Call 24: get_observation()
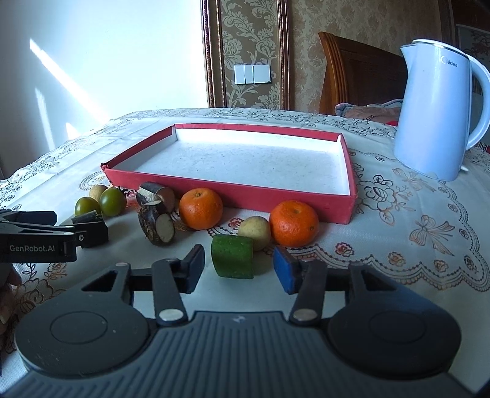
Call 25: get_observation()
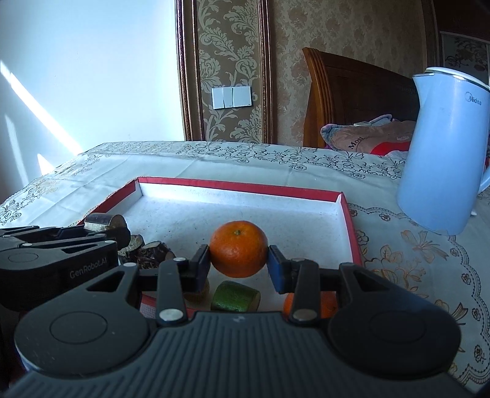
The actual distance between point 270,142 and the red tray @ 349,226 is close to 903 millimetres.
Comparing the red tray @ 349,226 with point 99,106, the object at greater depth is point 99,106.
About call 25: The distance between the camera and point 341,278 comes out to 76 millimetres.
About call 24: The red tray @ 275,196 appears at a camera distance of 212 millimetres.
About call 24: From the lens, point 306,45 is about 992 millimetres away.
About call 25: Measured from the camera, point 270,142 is 1081 millimetres away.
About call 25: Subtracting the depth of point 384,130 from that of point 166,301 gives -977 millimetres.
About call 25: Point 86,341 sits 38 millimetres from the camera.
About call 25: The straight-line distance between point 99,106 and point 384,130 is 1409 millimetres.
